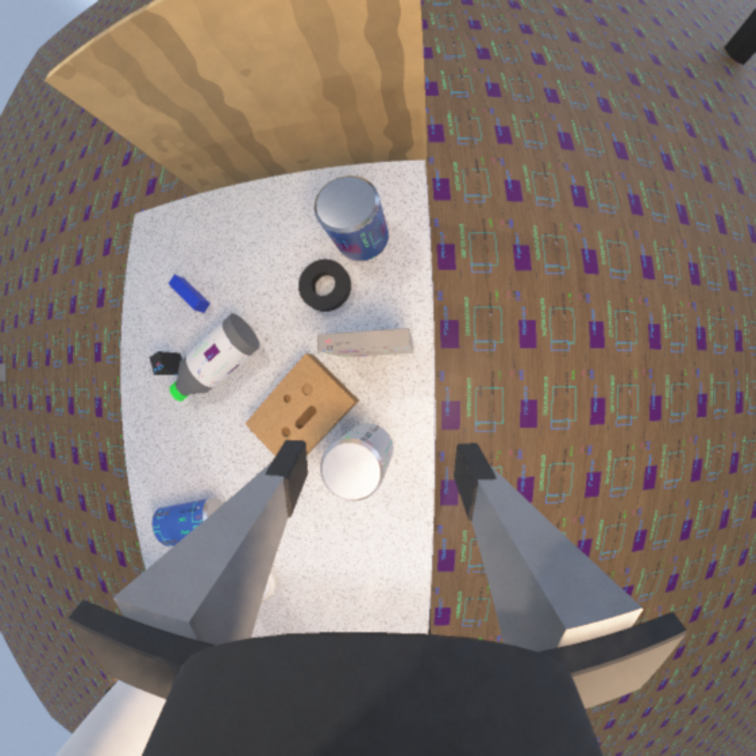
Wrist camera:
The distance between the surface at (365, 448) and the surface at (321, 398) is 12.1 cm.
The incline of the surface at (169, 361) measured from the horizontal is 90 deg.
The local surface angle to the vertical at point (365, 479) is 90 deg.
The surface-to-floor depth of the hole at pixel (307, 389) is 0.6 cm.
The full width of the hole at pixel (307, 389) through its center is 1.5 cm.
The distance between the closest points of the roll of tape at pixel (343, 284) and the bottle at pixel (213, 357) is 8.6 cm.
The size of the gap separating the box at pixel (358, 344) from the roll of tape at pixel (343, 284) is 4.8 cm.
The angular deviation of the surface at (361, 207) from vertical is 90 deg.
